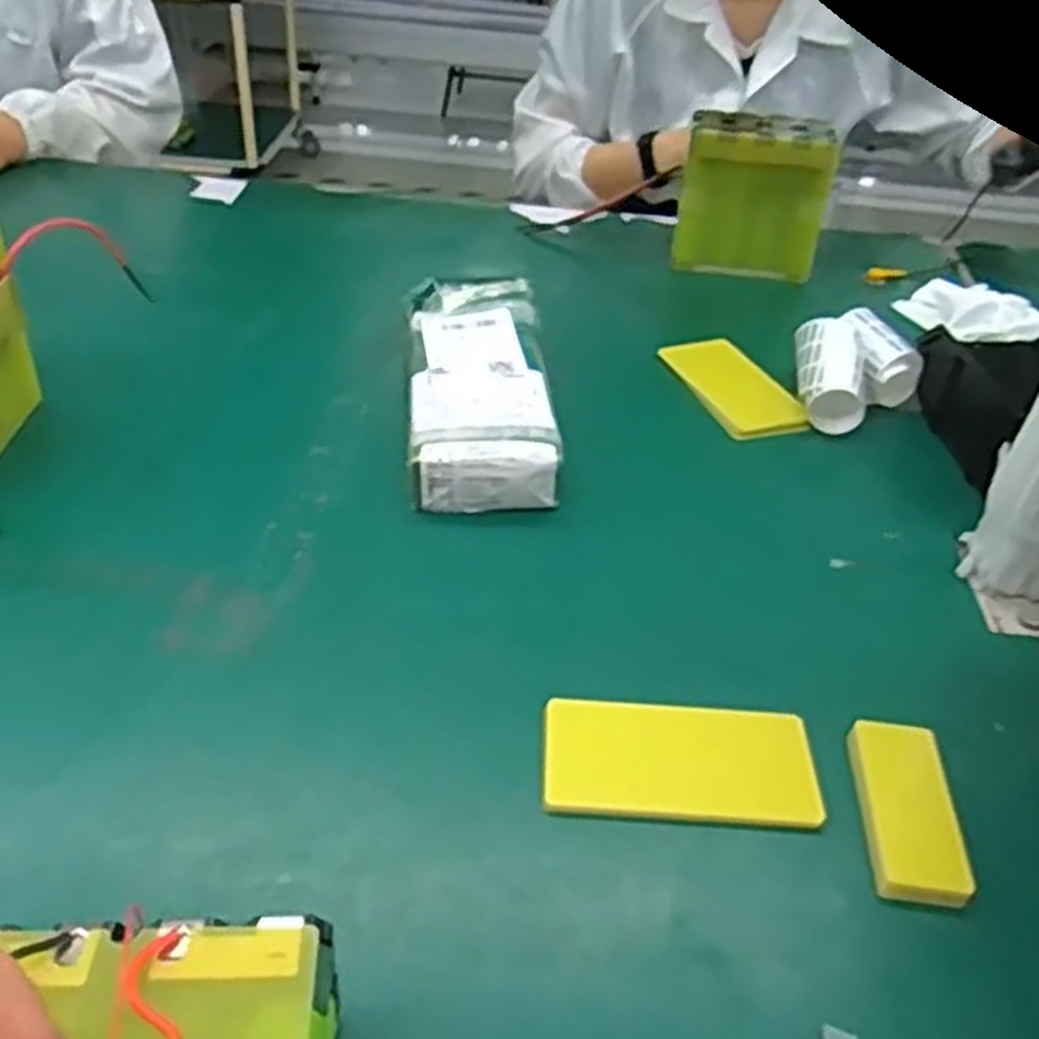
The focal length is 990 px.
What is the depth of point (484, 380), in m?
0.742
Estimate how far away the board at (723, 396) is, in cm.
83.1
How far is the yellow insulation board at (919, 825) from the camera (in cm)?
49.1
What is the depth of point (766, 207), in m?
0.978
